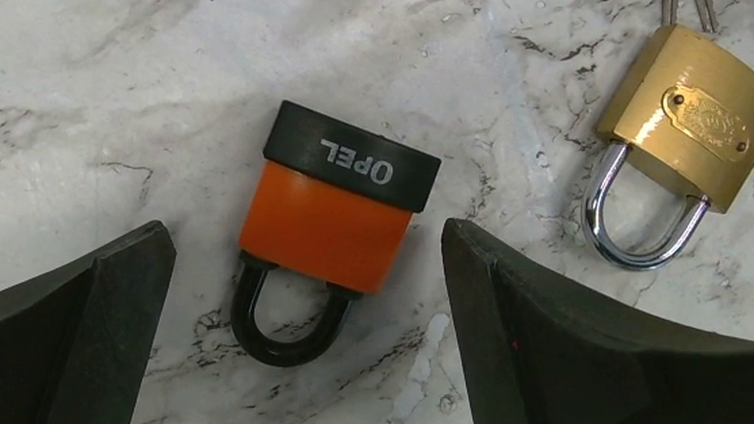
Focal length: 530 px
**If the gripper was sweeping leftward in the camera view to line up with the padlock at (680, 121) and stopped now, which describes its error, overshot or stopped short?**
overshot

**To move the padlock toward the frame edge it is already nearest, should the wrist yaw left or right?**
left

